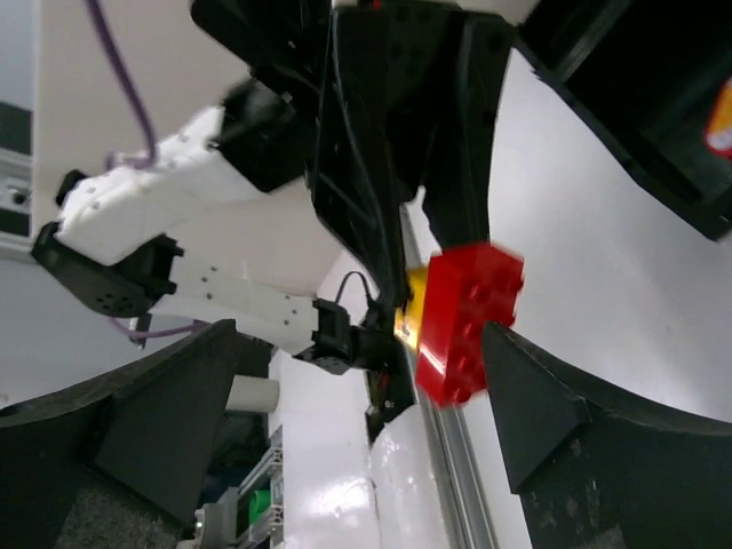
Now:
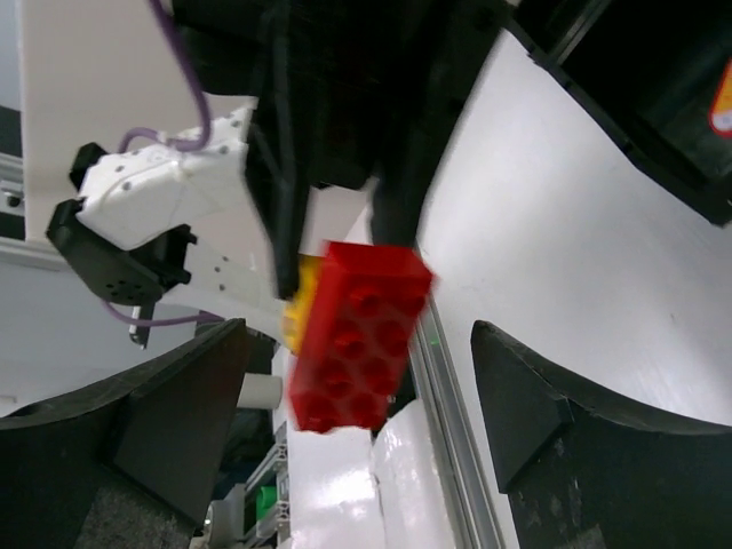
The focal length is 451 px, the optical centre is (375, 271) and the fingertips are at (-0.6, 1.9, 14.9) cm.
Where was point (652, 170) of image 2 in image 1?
[651, 186]
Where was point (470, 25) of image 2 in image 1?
[485, 47]
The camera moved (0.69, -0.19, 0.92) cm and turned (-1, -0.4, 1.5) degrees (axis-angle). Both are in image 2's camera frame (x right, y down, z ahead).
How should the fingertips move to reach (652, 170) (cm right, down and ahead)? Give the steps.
In image 1: (651, 186)
Lens distortion: small
Without the rotation = (651, 186) rotated by (1, 0.4, -1.5) degrees = (654, 170)
Shift in x = 654 - 652 = 2 px, too small to triangulate
Depth ≈ 28.4 cm
Right of the camera ≈ 17.7 cm
Down from the camera ≈ -6.4 cm
From the fingertips = (right, down, depth) - fingertips = (17.7, -6.4, 28.4) - (-0.6, 1.9, 14.9) = (18.3, -8.3, 13.5) cm
Between the fingers? no
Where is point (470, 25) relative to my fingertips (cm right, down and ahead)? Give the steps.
In image 1: (485, 47)
Lens distortion: small
Without the rotation = (485, 47) rotated by (1, 0.4, -1.5) degrees = (483, 34)
Shift in x = 483 - 470 = 13 px
Pixels from centre = 483 - 375 = 108 px
Depth = (focal length · move right - pixels from centre · move ahead) / shift = (451 · 0.69 - 108 · 0.92) / 13 = (311.19 - 99.36) / 13 = 211.83 / 13 = 16.3 cm
Right of the camera = (x - centre x) · depth / focal length = (470 - 375) · 16.3 / 451 = 3.4 cm
Down from the camera = (y - centre y) · depth / focal length = (25 - 271) · 16.3 / 451 = -8.9 cm
From the fingertips = (right, down, depth) - fingertips = (3.4, -8.9, 16.3) - (-0.6, 1.9, 14.9) = (4.0, -10.8, 1.4) cm
Between the fingers? no
